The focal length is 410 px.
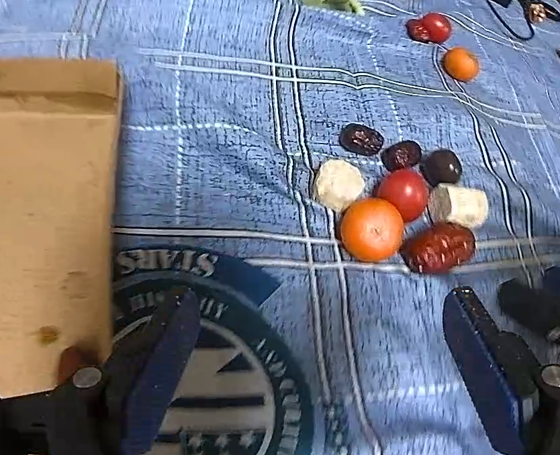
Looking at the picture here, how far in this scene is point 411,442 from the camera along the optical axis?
0.563 ft

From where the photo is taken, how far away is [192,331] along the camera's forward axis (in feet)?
0.354

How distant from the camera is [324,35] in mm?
316

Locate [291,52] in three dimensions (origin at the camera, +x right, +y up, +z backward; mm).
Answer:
(7, 136, -302)

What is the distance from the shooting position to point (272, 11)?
1.013 ft

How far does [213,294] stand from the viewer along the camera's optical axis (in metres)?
0.197

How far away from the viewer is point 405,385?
0.192 m

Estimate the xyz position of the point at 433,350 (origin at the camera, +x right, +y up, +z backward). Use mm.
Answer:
(79, -67, -202)

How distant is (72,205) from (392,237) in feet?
0.553

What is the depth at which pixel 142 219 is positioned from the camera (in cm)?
20.8

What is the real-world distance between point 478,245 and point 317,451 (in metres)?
0.164

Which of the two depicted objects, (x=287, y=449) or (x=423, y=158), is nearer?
(x=287, y=449)

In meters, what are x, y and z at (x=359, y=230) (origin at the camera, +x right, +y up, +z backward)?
(0.040, -0.002, -0.209)

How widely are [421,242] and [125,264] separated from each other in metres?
0.154

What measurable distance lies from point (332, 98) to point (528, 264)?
18.3 centimetres

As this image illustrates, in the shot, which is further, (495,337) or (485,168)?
(485,168)

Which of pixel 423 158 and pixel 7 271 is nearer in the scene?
pixel 7 271

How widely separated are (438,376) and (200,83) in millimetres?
233

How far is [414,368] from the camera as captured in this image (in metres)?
0.195

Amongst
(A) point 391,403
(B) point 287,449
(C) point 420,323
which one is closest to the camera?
(B) point 287,449

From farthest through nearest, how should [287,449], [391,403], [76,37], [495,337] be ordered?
[76,37] > [391,403] > [287,449] > [495,337]

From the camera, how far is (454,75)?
0.333 m

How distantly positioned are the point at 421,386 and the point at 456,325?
4.30 inches
